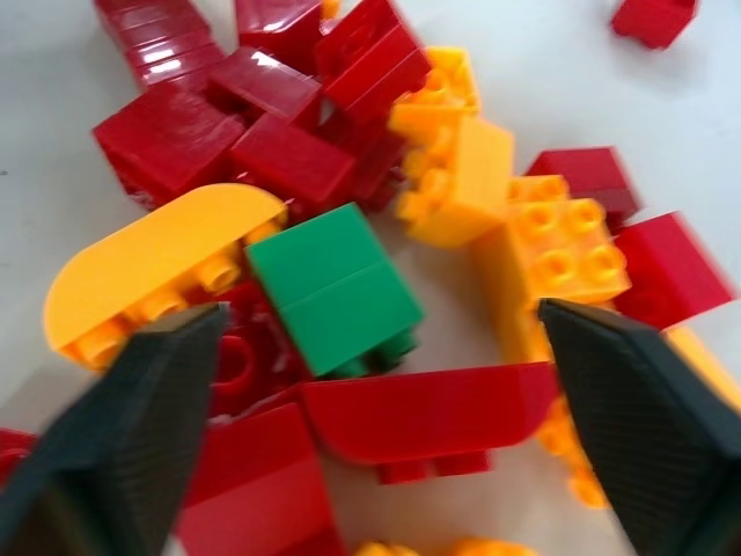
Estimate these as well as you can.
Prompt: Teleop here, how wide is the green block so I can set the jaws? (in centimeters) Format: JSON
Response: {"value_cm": 3.1}

